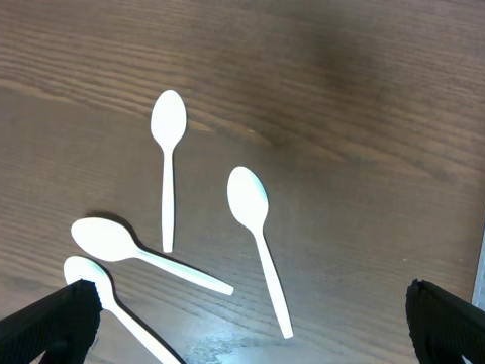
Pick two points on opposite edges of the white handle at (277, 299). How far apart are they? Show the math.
Physical span ≈ 10.2 cm
Endpoints: (258, 232), (289, 337)
Apparent span = √((289 − 258)² + (337 − 232)²) = 109 px
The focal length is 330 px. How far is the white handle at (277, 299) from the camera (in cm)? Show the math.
Distance from the camera = focal length × physical span ÷ apparent span = 330 × 10.2 ÷ 109 = 30.9 cm
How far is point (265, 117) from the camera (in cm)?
33.9
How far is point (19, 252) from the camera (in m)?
0.34
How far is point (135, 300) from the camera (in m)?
0.32
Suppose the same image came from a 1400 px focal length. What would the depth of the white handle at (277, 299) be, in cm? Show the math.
Distance from the camera = focal length × physical span ÷ apparent span = 1400 × 10.2 ÷ 109 = 131.0 cm
